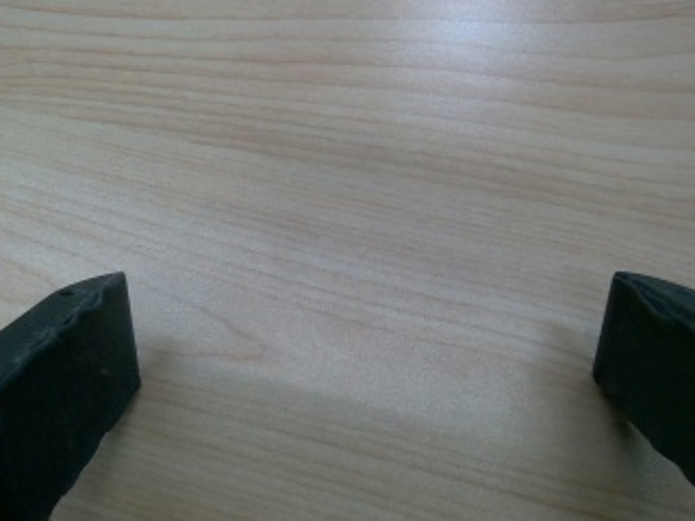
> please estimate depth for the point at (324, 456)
8.9 centimeters
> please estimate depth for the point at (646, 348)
7.4 centimeters
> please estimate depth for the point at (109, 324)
7.4 centimeters
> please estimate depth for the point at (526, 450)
9.1 centimeters
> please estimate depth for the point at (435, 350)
9.9 centimeters
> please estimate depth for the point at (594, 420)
9.4 centimeters
